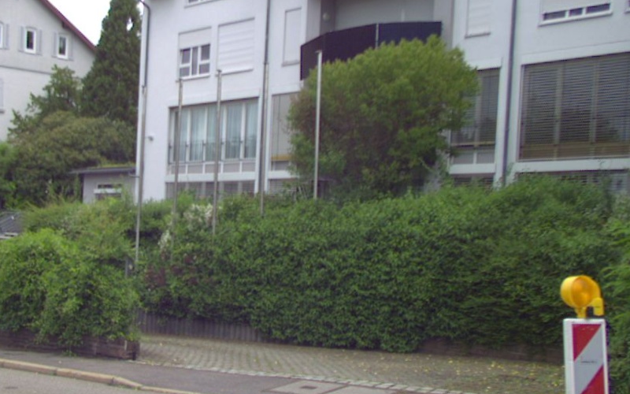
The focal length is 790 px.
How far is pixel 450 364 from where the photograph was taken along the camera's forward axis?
14.2 metres

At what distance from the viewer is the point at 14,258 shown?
598 inches

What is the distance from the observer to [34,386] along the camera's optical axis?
1107cm

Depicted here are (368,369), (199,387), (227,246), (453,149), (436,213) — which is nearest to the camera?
(199,387)

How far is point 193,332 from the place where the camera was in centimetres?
1937

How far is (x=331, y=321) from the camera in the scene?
16542 millimetres

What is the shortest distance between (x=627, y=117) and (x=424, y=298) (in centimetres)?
920

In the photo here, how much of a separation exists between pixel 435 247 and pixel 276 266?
3.72 m

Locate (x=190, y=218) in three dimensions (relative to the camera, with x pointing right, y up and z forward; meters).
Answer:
(-3.24, -0.53, 20.26)

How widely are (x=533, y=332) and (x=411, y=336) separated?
2.44m

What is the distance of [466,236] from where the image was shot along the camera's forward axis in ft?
50.0

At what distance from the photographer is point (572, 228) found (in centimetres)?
1514

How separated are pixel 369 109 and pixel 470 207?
3268 mm

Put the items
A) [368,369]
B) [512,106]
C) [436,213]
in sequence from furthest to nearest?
1. [512,106]
2. [436,213]
3. [368,369]

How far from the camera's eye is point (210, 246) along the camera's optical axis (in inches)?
765

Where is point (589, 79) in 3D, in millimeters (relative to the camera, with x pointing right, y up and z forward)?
(6878, 2869, 22358)

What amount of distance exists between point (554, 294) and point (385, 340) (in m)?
3.37

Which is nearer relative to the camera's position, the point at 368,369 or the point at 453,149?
the point at 368,369

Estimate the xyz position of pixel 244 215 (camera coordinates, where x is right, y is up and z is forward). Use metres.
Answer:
(-1.75, -0.43, 19.36)

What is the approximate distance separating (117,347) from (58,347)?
69.3 inches

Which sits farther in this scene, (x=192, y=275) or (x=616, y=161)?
(x=616, y=161)

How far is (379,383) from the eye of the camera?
11184 millimetres
